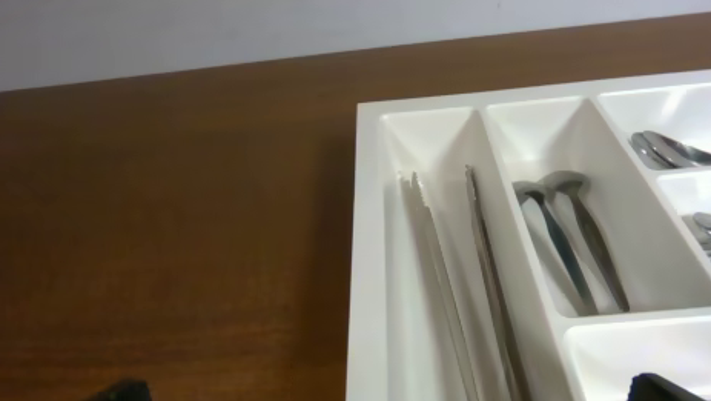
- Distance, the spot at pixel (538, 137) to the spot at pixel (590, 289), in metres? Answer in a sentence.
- The spot at pixel (590, 289) lies at a distance from the spot at pixel (538, 137) of about 0.138 m.
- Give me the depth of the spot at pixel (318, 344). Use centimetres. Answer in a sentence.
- The camera is separated from the spot at pixel (318, 344) by 28.3 cm.
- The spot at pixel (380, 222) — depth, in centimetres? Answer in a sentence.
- The camera is separated from the spot at pixel (380, 222) by 28.1 cm.
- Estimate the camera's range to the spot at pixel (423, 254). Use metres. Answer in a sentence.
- The distance between the lens and the spot at pixel (423, 254) is 0.325 m.
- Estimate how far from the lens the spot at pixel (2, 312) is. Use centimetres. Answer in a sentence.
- The spot at pixel (2, 312) appears at a camera distance of 34.0 cm.
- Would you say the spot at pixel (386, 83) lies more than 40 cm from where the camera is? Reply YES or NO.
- YES.
